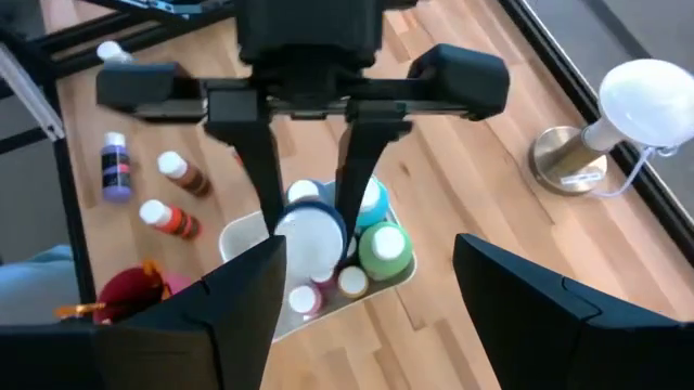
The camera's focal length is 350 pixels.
**Find the distance between point (218, 161) and the camera.**
512mm

**How much farther off is point (450, 286) than point (232, 288)?**
380mm

**Find the depth of the green bottle seen at (385, 249).**
301mm

**I'm trying to figure out if point (438, 204) or point (308, 311) is closer to the camera. Which?**
point (308, 311)

**Which sits in front relative to the camera, point (36, 356) or point (463, 186)?**
point (36, 356)

**Tell me the distance between point (450, 286) and the green bottle seen at (385, 249).**
193mm

